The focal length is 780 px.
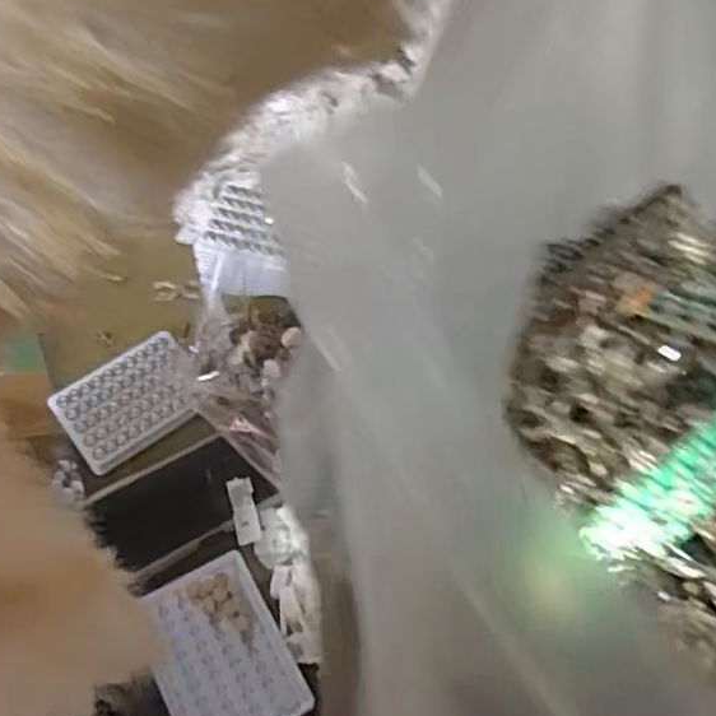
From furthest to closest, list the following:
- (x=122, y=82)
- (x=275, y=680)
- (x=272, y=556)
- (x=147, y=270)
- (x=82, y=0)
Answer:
1. (x=147, y=270)
2. (x=272, y=556)
3. (x=275, y=680)
4. (x=122, y=82)
5. (x=82, y=0)

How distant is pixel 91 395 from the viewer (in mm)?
699

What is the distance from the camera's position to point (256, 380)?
2.326 feet

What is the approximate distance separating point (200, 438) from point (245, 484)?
7.5cm

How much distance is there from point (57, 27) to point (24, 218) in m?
0.077

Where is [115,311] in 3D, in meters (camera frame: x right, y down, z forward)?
(-0.237, -0.045, 0.743)

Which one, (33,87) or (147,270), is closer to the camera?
(33,87)

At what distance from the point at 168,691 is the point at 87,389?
278 mm

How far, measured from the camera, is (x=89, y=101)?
0.638 feet

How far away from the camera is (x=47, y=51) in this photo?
183 mm

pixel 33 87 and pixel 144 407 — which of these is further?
pixel 144 407

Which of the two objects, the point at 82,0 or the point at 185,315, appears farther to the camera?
the point at 185,315

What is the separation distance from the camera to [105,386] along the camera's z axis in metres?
0.707

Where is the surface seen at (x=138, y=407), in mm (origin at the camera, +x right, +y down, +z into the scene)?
(-202, 45, 700)

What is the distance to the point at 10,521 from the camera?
260 mm

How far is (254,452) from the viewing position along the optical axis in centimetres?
61.8

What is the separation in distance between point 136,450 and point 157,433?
0.91 inches

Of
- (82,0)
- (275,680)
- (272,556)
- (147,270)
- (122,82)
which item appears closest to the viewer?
(82,0)

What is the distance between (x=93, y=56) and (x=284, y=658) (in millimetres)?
498

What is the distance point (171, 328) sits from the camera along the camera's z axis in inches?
29.70

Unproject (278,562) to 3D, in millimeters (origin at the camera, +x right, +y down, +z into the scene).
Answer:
(-66, 168, 637)

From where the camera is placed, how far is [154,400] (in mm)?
704
